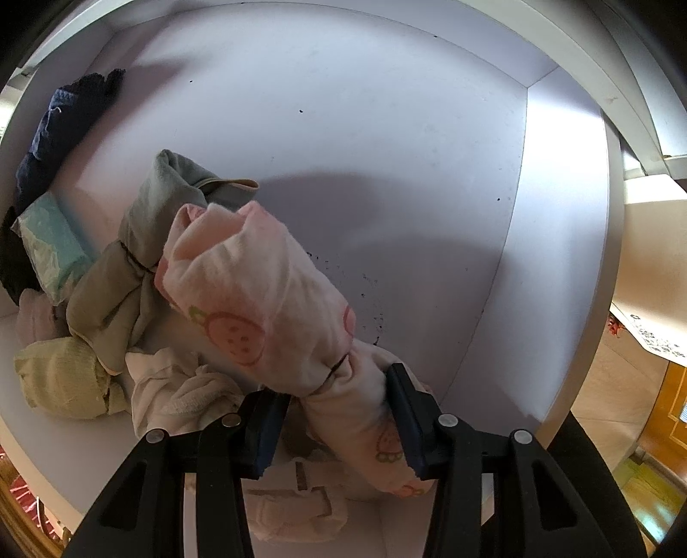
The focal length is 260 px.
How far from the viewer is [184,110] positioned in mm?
131

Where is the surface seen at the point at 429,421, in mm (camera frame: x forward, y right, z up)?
(79, 32, -42)

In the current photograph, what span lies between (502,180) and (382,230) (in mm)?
90

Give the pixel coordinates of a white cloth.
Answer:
(180, 391)

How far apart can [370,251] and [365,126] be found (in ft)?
0.247

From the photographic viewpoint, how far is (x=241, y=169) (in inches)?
5.37

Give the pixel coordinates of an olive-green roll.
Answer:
[142, 266]

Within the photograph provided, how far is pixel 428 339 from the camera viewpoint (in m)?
0.147

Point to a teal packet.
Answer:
[52, 241]

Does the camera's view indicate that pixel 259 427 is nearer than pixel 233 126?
Yes

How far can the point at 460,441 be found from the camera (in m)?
0.065

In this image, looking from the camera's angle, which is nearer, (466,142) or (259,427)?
(259,427)

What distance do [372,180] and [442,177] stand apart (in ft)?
0.137

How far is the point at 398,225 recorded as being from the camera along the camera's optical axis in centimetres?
13.8

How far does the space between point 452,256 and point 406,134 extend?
0.251 ft

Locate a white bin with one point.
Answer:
[558, 258]

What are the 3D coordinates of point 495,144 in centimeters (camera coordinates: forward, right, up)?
(13.0, 10.6, 10.1)

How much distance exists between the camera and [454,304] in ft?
0.475

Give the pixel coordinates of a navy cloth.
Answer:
(65, 120)

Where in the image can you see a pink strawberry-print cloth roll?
(249, 292)

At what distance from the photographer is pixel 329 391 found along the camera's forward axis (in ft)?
0.292

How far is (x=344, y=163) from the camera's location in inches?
5.22
